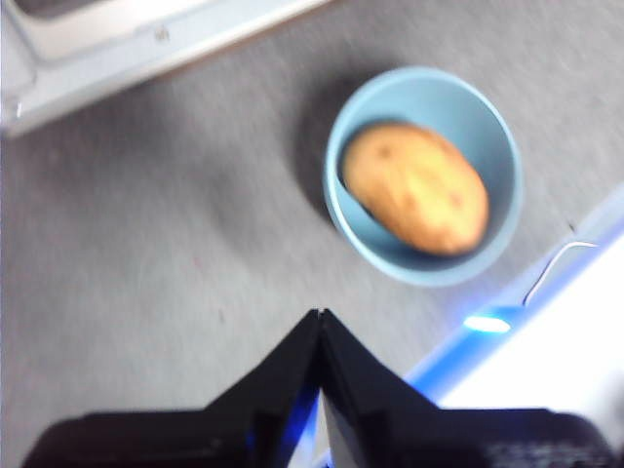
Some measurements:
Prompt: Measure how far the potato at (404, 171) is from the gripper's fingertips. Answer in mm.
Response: 151 mm

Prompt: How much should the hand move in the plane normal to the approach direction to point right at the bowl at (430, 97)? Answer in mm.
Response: 66 mm right, 54 mm up

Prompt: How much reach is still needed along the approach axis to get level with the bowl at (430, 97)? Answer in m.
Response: 0.175 m

